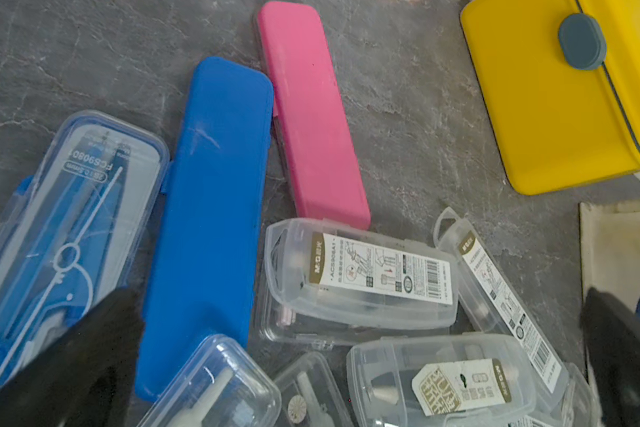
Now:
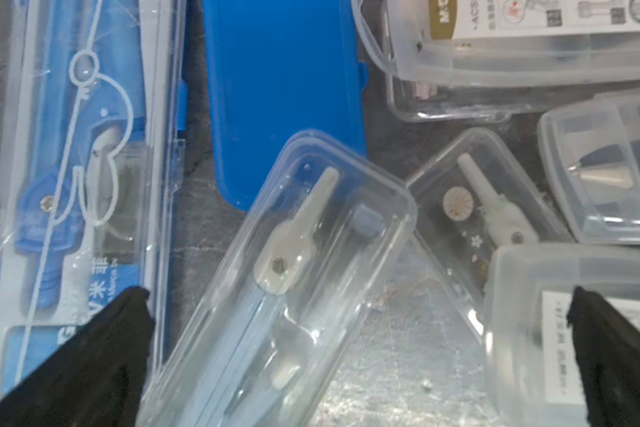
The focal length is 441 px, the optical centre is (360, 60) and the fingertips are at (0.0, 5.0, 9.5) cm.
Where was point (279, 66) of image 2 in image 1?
[205, 284]
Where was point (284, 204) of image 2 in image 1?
[185, 396]
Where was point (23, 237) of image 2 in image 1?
out of view
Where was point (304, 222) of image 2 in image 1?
[201, 410]
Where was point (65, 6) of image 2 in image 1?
[68, 206]
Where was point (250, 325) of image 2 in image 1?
out of view
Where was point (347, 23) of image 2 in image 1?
[254, 261]
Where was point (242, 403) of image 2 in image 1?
out of view
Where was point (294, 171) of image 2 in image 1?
[199, 368]
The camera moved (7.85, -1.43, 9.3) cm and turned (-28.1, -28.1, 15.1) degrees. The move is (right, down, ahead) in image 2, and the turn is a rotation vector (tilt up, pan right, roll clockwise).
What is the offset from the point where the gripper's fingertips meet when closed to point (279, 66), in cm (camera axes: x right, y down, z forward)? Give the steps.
Same point in image 1: (205, 284)
Lens distortion: small
With the camera's turn undone = (205, 284) rotated by (28.1, 28.1, -15.1) degrees = (462, 48)
Parallax in x = 462 - 279 = 183 px
Pixels from centre = 462 - 360 = 102 px
Depth = (focal length * move right - pixels from centre * move ahead) / parallax = (441 * 7.85 - 102 * 9.3) / 183 = (3461.85 - 948.6) / 183 = 2513.25 / 183 = 13.7 cm
Right of the camera = (x - centre x) * depth / focal length = (279 - 360) * 13.7 / 441 = -2.5 cm
Down from the camera = (y - centre y) * depth / focal length = (66 - 60) * 13.7 / 441 = 0.2 cm
From the fingertips = (right, down, depth) - fingertips = (-2.5, 0.2, 13.7) - (0.0, 5.0, 9.5) = (-2.5, -4.8, 4.2) cm
Would the fingertips close on that exact spot? no
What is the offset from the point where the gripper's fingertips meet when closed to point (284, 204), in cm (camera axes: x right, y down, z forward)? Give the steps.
Same point in image 1: (185, 396)
Lens distortion: small
With the camera's turn undone = (185, 396) rotated by (28.1, 28.1, -15.1) degrees = (471, 126)
Parallax in x = 471 - 284 = 187 px
Pixels from centre = 471 - 360 = 111 px
Depth = (focal length * move right - pixels from centre * move ahead) / parallax = (441 * 7.85 - 111 * 9.3) / 187 = (3461.85 - 1032.3) / 187 = 2429.55 / 187 = 13.0 cm
Right of the camera ~ -2.3 cm
Down from the camera ~ 4.0 cm
From the fingertips = (right, down, depth) - fingertips = (-2.3, 4.0, 13.0) - (0.0, 5.0, 9.5) = (-2.3, -1.0, 3.5) cm
Would the fingertips close on that exact spot? no
